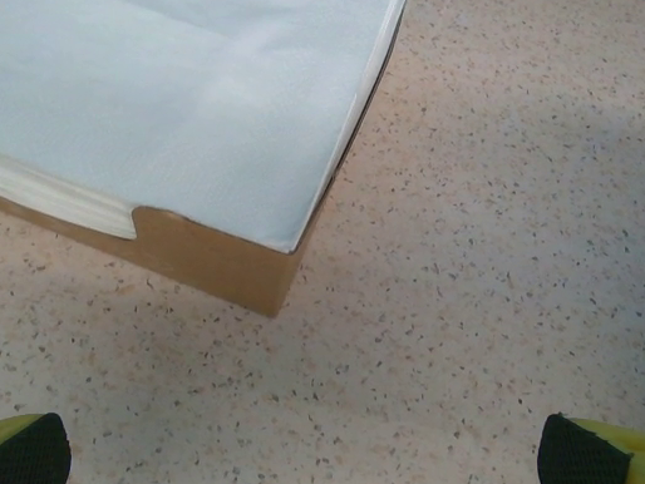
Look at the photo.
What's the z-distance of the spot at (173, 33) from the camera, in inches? 8.7 inches
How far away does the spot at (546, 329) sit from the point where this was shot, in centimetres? 24.7 centimetres
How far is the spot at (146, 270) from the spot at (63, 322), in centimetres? 4.2 centimetres
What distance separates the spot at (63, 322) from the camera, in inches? 7.9 inches
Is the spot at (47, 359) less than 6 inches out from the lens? No
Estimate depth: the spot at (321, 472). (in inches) 7.5 inches
